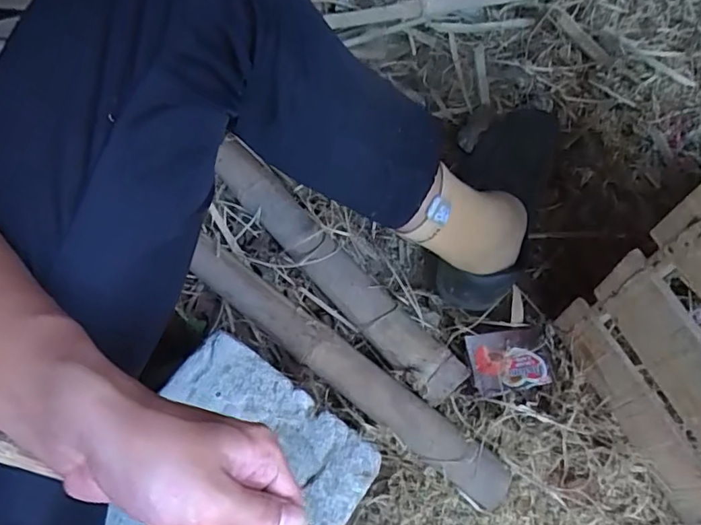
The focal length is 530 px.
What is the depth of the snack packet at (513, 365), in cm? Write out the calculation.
Edges: (471, 371), (549, 356)
Actual size ≈ 8.7 cm
Size in the image = √((549 − 471)² + (371 − 356)²) = 79 px
Depth = focal length × actual size / size in the image = 530 × 8.7 / 79 = 58.4 cm
